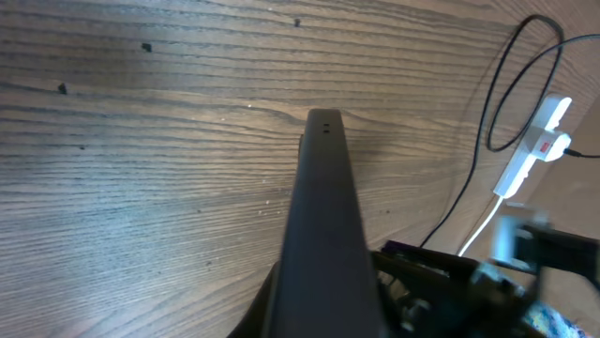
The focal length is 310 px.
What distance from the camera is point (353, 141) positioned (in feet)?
0.914

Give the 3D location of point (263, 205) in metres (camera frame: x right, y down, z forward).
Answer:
(-0.031, 0.029, 0.253)

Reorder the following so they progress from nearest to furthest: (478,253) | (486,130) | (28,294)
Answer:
(28,294)
(486,130)
(478,253)

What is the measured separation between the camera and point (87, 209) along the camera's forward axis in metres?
0.172

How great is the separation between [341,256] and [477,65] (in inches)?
14.30

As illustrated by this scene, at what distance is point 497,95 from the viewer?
1.330ft

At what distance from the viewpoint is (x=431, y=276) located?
0.714 feet

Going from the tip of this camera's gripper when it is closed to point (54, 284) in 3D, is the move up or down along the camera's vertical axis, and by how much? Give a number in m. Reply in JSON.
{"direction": "down", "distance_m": 0.036}

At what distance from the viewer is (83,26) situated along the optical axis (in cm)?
13.3

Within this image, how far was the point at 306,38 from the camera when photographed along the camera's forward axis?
0.199 m

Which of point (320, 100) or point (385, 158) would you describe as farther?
point (385, 158)

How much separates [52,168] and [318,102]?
0.551ft

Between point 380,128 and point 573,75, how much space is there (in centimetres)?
50.6

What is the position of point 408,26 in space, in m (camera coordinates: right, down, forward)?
(0.088, -0.117, 0.247)

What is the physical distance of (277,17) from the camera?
18.1 cm

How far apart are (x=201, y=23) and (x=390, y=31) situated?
0.150 meters

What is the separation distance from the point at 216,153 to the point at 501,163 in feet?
1.808

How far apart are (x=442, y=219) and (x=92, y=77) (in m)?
0.524

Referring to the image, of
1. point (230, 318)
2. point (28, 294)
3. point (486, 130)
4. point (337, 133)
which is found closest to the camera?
point (337, 133)

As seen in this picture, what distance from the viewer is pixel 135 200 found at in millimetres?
186

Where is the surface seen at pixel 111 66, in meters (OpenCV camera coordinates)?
(-0.091, -0.050, 0.145)

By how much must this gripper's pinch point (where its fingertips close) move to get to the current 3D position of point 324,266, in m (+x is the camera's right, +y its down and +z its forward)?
(0.006, -0.014, -0.034)

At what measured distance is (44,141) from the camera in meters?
0.145

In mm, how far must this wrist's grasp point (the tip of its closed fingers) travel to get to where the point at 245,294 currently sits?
227

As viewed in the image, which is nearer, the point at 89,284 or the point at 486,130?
the point at 89,284

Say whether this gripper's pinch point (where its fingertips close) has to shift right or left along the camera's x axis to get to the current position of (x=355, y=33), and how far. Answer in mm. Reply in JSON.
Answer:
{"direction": "right", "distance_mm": 41}

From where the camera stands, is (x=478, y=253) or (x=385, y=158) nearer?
(x=385, y=158)
